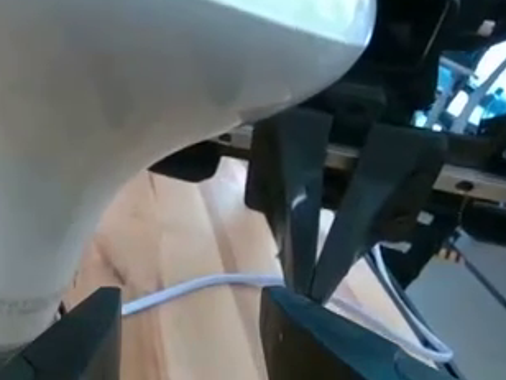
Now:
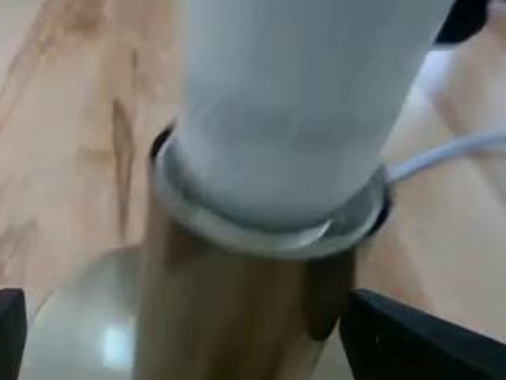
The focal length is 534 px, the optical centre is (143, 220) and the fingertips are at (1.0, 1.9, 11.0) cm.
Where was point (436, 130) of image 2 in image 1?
[212, 260]
